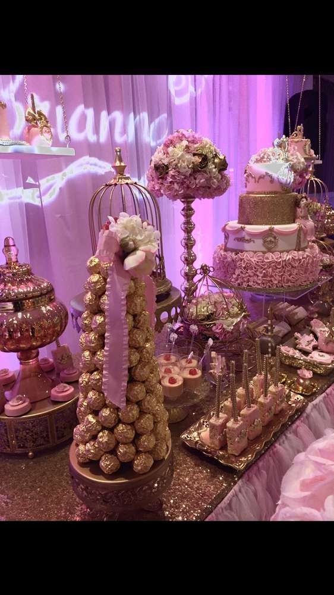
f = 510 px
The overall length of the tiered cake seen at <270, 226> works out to 41.9 cm.
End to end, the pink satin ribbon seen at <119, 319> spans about 24.7 cm.
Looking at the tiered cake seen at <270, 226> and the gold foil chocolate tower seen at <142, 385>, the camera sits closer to the gold foil chocolate tower.
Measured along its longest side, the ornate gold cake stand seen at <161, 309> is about 27.5 cm.
